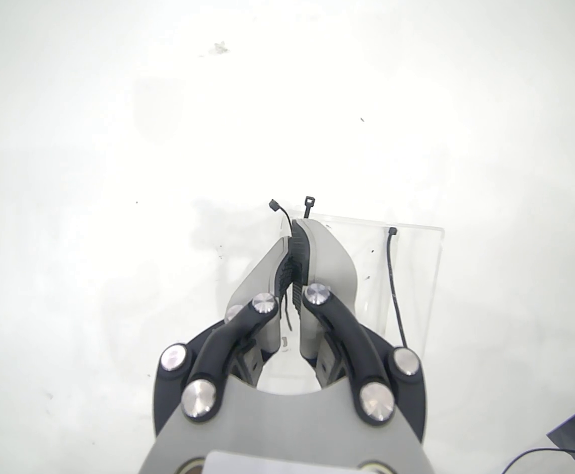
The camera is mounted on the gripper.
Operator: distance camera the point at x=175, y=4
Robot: The distance between the lens and the point at x=175, y=4 is 5.9 inches.
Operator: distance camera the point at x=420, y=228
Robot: The distance between the lens and the point at x=420, y=228 is 6.9 inches.
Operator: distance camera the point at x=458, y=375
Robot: The distance between the lens and the point at x=458, y=375 is 7.4 inches.
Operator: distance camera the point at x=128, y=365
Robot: The distance between the lens and the point at x=128, y=365 is 6.7 inches.
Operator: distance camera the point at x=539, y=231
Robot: The distance between the lens and the point at x=539, y=231 is 7.1 inches.
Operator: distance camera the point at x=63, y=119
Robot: The distance between the lens and the point at x=63, y=119 is 6.0 inches.
